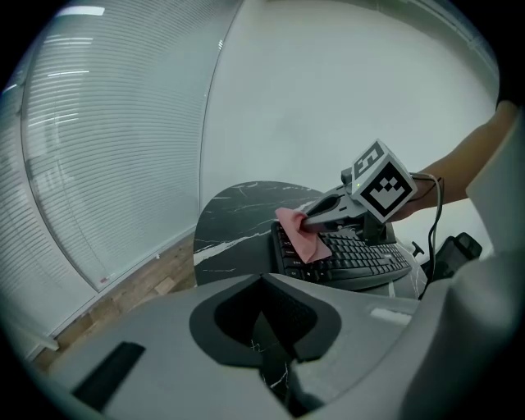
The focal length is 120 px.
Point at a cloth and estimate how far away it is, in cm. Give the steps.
Pixel: (308, 247)
Endpoints: (283, 207), (318, 259)
Span in pixels = √((318 − 283)² + (259 − 207)²) = 63 px
Actual span ≈ 11.3 cm
Depth = focal length × actual span ÷ span in pixels = 120 × 11.3 ÷ 63 = 21.5 cm
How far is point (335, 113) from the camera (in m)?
0.630
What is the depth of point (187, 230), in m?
1.097
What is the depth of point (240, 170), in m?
0.945
